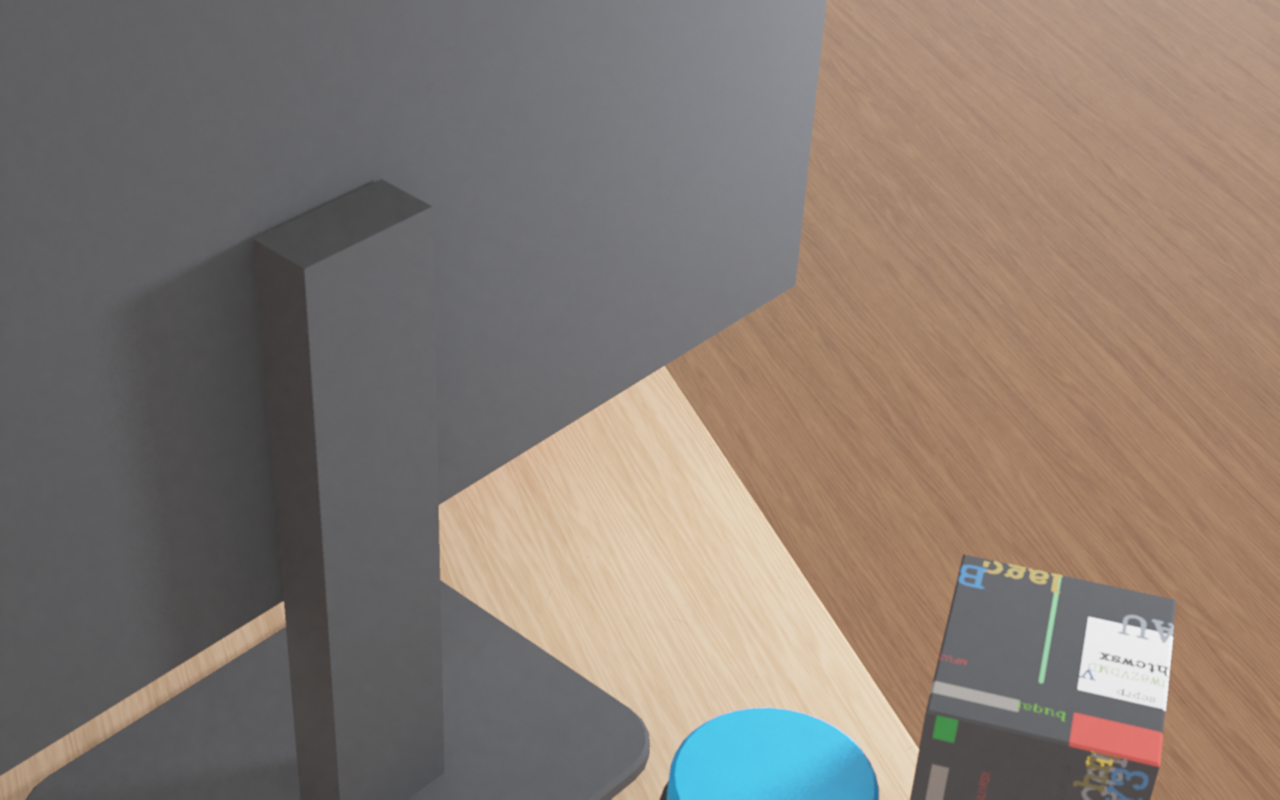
[request] distance camera the point at 697,361
[reply] 2.58 meters, roughly.
[request] distance camera the point at 602,514
[reply] 0.97 meters, roughly.
[request] distance camera the point at 1123,550
[reply] 2.31 meters, roughly.
